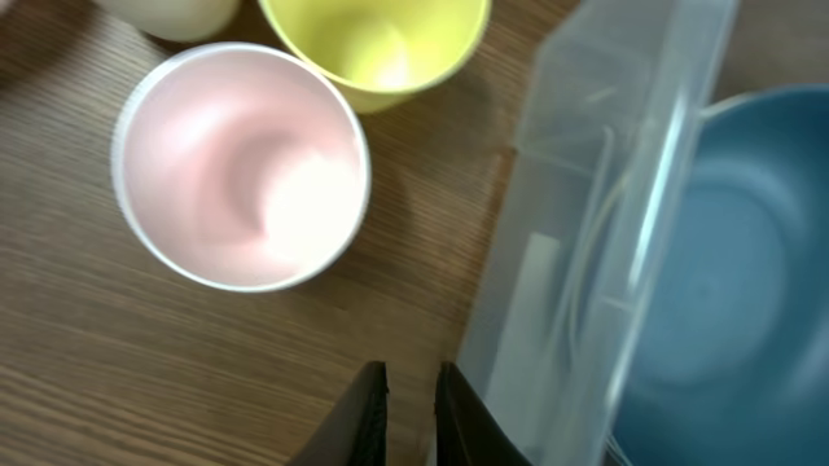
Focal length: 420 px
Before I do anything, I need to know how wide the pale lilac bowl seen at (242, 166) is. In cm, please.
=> 8.2 cm
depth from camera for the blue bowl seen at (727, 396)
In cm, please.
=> 23.2 cm
